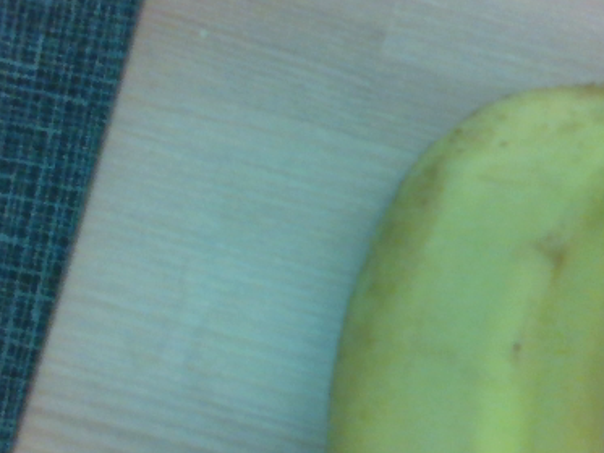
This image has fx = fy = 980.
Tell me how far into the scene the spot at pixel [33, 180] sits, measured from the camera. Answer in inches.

24.3 inches.

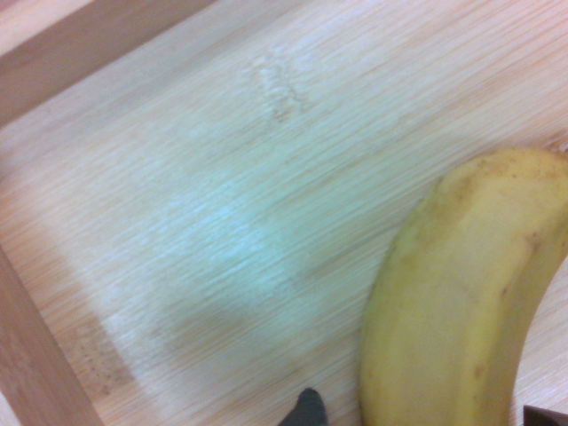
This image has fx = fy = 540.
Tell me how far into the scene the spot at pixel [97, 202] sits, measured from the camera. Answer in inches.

7.3 inches.

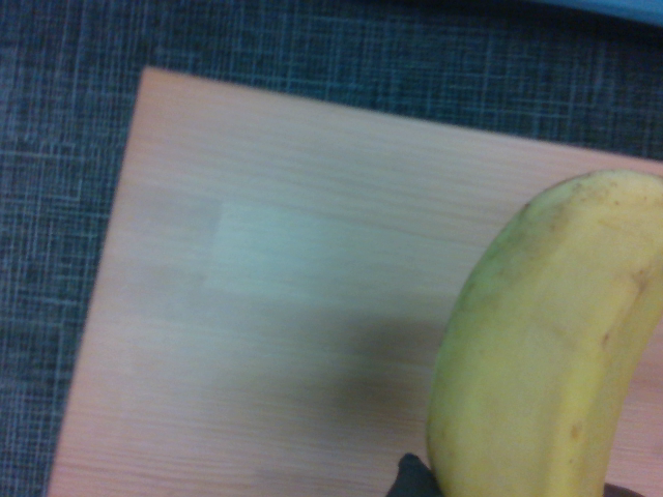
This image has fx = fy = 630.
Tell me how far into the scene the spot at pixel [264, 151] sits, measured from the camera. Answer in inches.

8.7 inches.

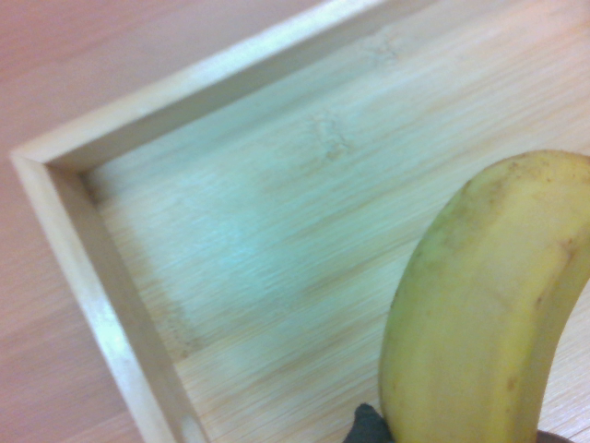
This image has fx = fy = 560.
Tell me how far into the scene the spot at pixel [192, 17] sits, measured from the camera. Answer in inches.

11.5 inches.

